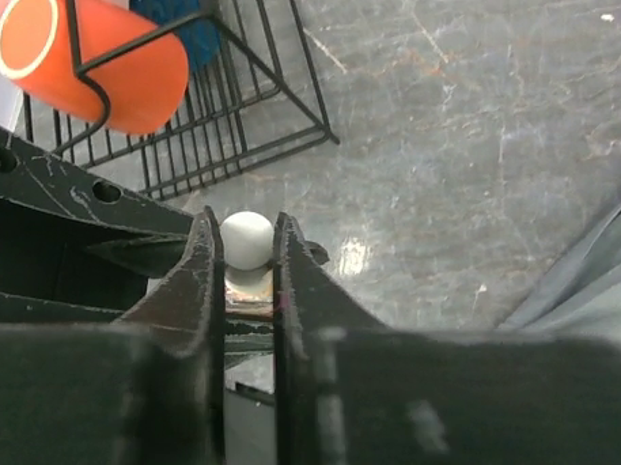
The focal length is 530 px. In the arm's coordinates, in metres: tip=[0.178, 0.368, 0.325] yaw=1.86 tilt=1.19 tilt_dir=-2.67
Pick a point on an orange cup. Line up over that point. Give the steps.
Orange cup: at (144, 83)
Where the gripper would land: (422, 280)
Offset right in the image ≈ -0.134 m
Offset up in the image ≈ 0.119 m
Image right, in the arm's axes = (cos(yaw), sin(yaw)) = (cos(1.86), sin(1.86)) = (-0.285, 0.958)
Image up, in the arm's axes = (-sin(yaw), cos(yaw)) = (-0.958, -0.285)
Move = offset right × image right + offset up × image up = -0.134 × (-0.285, 0.958) + 0.119 × (-0.958, -0.285) = (-0.076, -0.162) m
New position = tip + move = (0.178, 0.368) + (-0.076, -0.162) = (0.102, 0.206) m
Distance to move = √((-0.076)² + (-0.162)²) = 0.179 m
Already lined up (within 0.02 m)? 0.179 ≥ 0.02, so no
